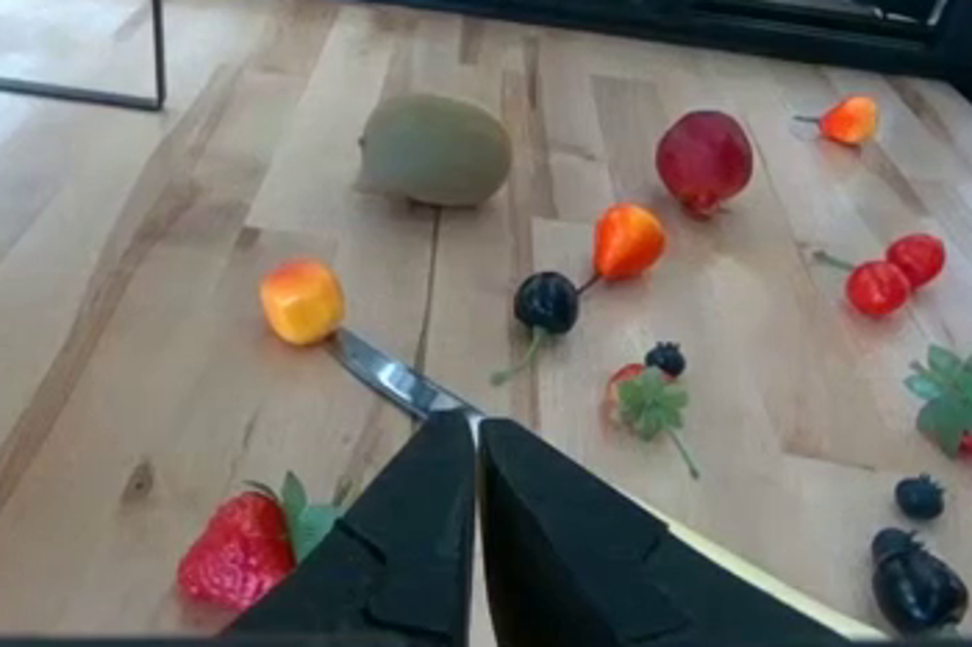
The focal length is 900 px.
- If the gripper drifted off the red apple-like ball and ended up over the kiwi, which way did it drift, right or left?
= left
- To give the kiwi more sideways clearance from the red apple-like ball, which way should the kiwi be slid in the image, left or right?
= left
